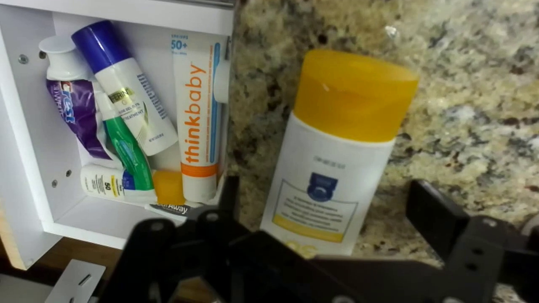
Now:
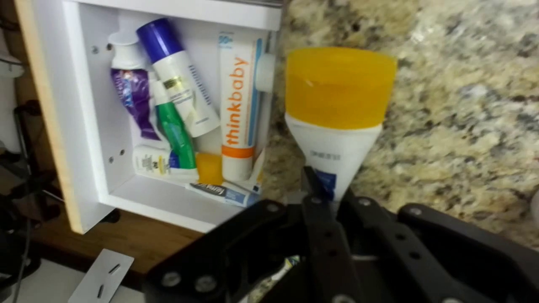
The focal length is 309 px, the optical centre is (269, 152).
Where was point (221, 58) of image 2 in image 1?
[174, 66]
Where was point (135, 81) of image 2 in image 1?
[77, 93]
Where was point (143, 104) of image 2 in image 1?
[89, 120]
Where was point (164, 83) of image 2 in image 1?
[110, 96]
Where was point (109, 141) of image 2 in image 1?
[50, 161]
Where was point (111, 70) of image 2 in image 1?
[47, 82]
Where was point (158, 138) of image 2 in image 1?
[108, 157]
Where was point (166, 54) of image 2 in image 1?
[110, 62]
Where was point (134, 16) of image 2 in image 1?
[69, 19]
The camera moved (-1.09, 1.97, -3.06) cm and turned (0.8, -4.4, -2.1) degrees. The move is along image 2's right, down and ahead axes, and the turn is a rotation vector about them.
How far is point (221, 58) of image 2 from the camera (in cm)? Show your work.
Match in image 1: (174, 66)
Lens distortion: small
With the camera's turn undone = (174, 66) rotated by (-0.8, 4.4, 2.1) degrees = (203, 69)
Parallax in x = 203 − 221 = -18 px
Pixels from centre = 203 − 269 = -66 px
Depth = (focal length × move right − pixels from centre × move ahead) ÷ parallax = (309 × (-1.09) − (-66) × (-3.06)) ÷ (-18) = (-336.81 − 201.96) ÷ (-18) = -538.77 ÷ (-18) = 29.9 cm
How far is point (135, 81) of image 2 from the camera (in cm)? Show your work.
Match in image 1: (77, 93)
Lens distortion: small
With the camera's turn undone = (77, 93) rotated by (-0.8, 4.4, 2.1) degrees = (111, 94)
Parallax in x = 111 − 135 = -24 px
Pixels from centre = 111 − 269 = -158 px
Depth = (focal length × move right − pixels from centre × move ahead) ÷ parallax = (309 × (-1.09) − (-158) × (-3.06)) ÷ (-24) = (-336.81 − 483.48) ÷ (-24) = -820.29 ÷ (-24) = 34.2 cm
